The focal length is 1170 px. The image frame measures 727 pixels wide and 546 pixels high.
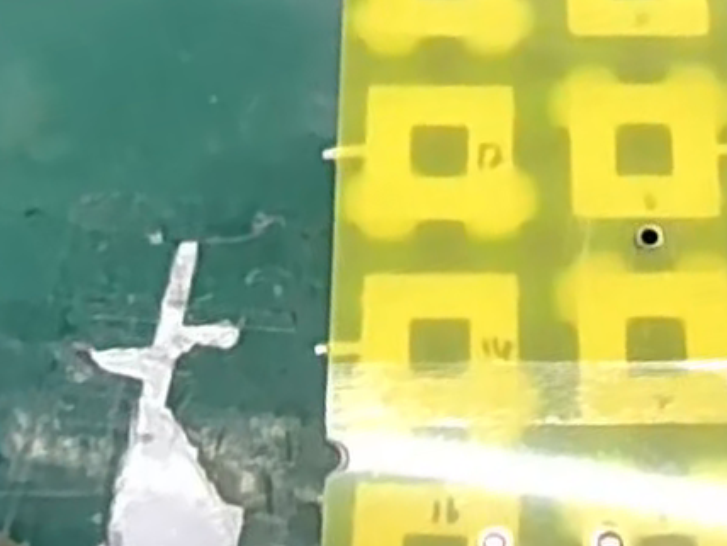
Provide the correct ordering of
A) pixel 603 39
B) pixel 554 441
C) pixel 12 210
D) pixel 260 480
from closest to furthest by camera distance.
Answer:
1. pixel 554 441
2. pixel 603 39
3. pixel 260 480
4. pixel 12 210

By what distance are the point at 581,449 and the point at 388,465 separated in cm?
6.0

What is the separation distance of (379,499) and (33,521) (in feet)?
0.683

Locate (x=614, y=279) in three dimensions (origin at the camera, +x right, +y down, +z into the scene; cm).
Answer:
(8.1, 0.2, 37.1)

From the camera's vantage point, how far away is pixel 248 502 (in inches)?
19.76

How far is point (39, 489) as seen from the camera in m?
0.514

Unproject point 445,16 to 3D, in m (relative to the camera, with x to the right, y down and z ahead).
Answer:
(0.030, -0.090, 0.413)

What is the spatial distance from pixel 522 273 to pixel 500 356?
29mm

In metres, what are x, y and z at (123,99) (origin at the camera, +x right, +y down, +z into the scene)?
(-0.110, -0.081, 0.574)

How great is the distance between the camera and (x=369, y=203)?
1.284 feet

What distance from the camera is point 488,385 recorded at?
366 millimetres

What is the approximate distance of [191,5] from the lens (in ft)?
1.917

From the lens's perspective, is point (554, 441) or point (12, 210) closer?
point (554, 441)

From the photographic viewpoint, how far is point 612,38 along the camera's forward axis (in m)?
0.401

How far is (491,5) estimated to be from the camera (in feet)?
1.350

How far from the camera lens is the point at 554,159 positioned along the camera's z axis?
1.275ft

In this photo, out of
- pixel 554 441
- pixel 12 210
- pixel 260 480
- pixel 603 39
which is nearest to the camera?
pixel 554 441

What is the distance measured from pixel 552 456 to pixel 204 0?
1.063 ft

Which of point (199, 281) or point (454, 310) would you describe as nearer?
point (454, 310)

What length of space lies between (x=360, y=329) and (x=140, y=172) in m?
0.217

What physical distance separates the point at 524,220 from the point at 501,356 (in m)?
0.047

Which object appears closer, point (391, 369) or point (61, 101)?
point (391, 369)

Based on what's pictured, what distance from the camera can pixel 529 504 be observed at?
1.153ft
